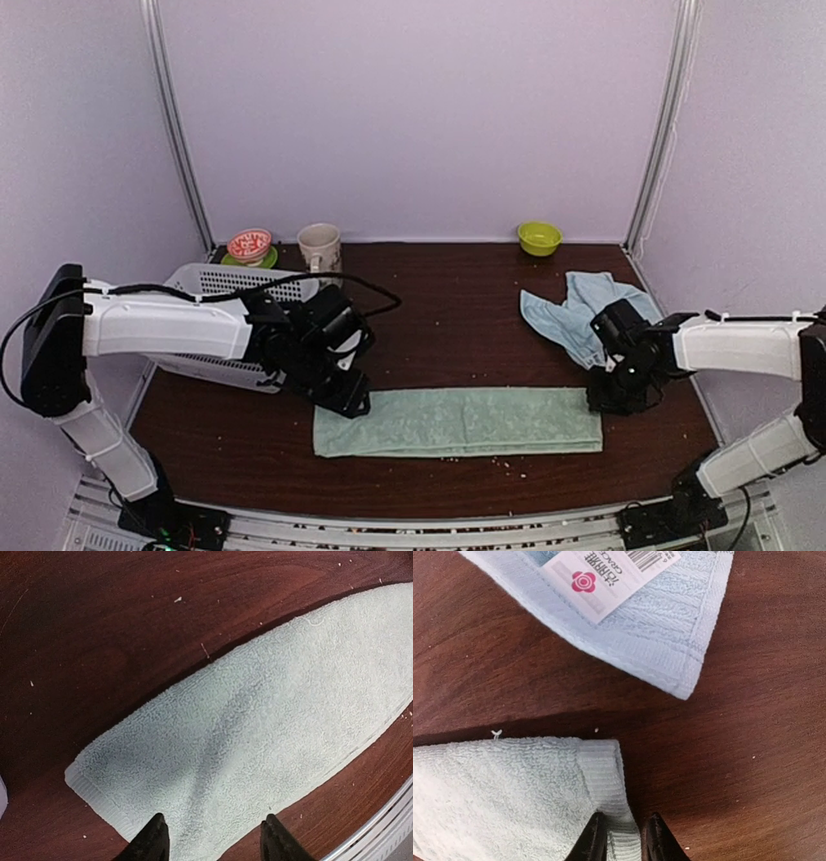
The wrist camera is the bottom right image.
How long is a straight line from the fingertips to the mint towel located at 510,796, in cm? Around 5.9cm to the mint towel located at 510,796.
